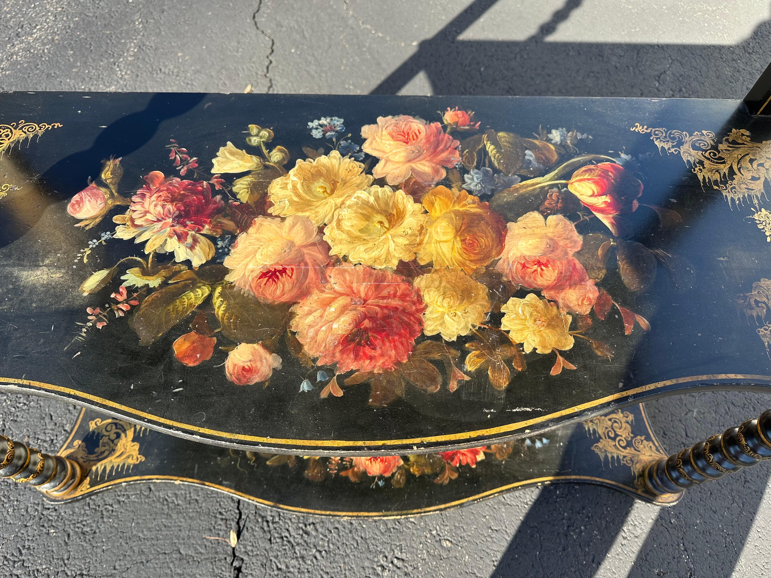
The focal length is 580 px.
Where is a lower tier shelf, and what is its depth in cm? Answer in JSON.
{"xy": [372, 478], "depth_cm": 61.4}
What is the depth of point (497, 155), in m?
0.530
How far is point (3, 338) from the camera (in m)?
0.453
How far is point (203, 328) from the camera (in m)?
0.456
